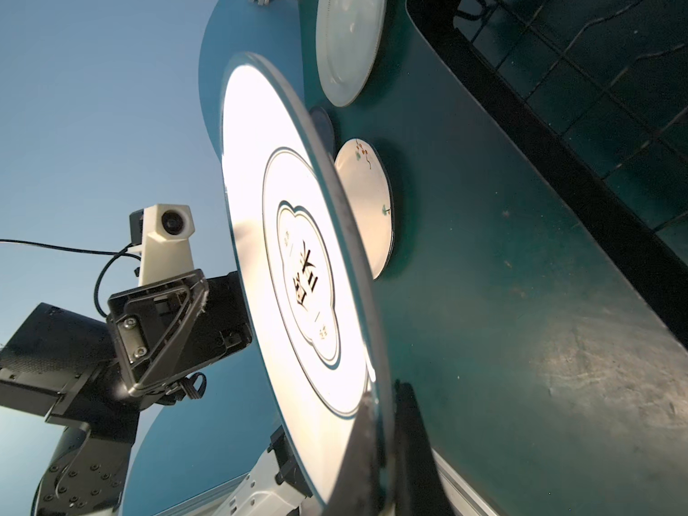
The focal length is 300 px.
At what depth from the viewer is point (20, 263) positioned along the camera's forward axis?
553 millimetres

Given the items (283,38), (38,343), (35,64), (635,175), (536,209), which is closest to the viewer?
(635,175)

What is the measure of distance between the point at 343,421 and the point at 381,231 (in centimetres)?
28.4

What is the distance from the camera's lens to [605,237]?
129 millimetres

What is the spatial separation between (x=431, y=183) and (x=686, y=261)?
0.206 m

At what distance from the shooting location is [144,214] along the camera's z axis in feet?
0.880

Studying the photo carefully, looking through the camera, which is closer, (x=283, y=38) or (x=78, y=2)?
(x=78, y=2)

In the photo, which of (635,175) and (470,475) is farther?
(470,475)

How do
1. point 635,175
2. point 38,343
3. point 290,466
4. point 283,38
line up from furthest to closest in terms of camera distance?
point 283,38 > point 290,466 > point 38,343 > point 635,175

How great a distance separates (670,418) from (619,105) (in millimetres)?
173

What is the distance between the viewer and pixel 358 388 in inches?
5.43

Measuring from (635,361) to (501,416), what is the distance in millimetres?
131

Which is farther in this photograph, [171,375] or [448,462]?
[448,462]

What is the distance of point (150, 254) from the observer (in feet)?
0.825

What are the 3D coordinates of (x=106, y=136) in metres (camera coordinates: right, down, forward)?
(-0.412, -0.201, 0.568)

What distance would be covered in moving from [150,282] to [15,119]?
520 millimetres

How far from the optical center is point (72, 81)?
538 millimetres

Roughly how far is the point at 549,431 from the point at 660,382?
93mm

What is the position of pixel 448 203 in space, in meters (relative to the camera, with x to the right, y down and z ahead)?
(0.107, -0.053, 0.296)

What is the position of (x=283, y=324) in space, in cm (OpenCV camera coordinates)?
(-3.8, 3.9, 20.8)

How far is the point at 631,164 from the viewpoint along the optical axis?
0.159 metres

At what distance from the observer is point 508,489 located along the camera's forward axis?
0.283m

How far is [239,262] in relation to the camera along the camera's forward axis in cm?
23.2
